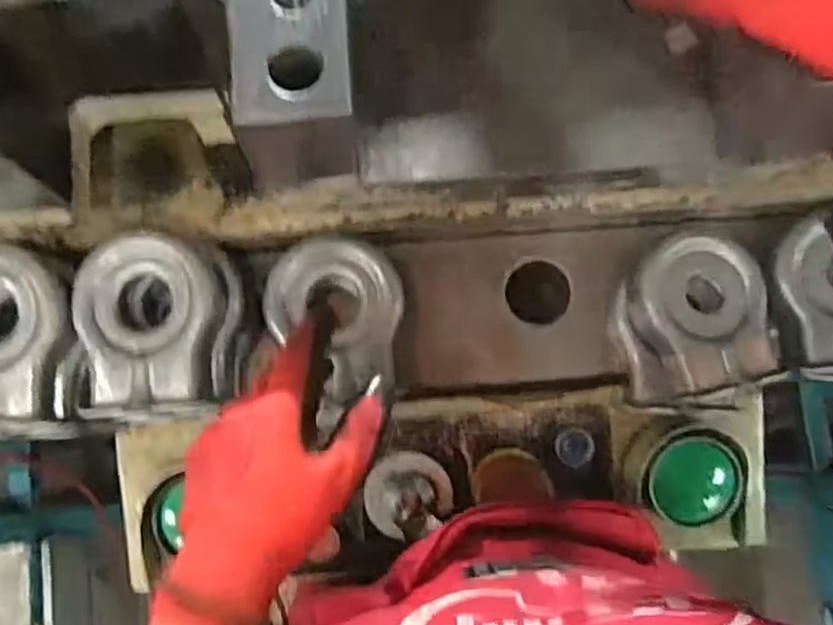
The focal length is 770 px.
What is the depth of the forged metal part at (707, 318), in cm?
56.6
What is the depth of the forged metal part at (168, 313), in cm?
52.8
